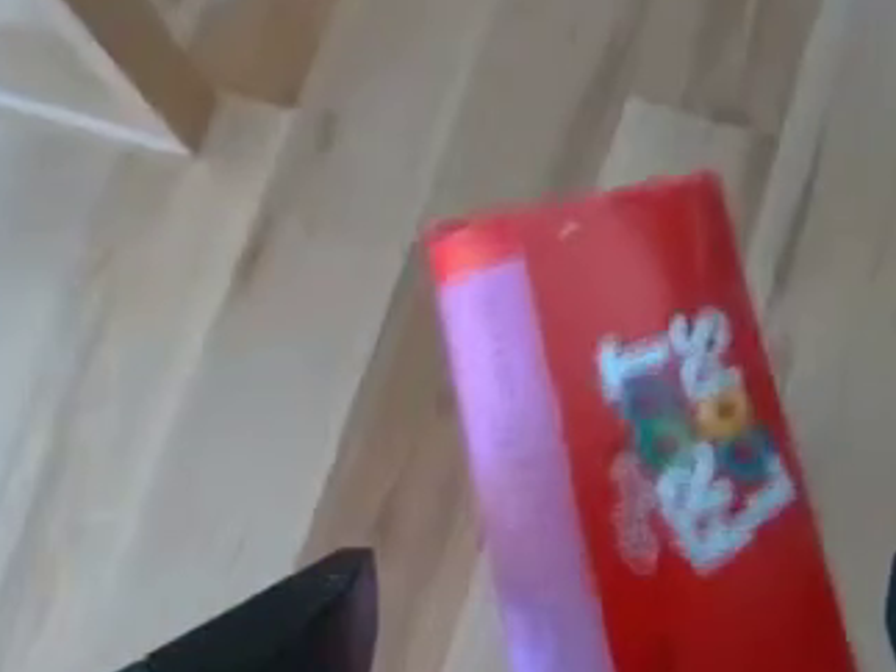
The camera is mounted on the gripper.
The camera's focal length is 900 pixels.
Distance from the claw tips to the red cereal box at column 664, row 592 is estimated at 0.4 centimeters.
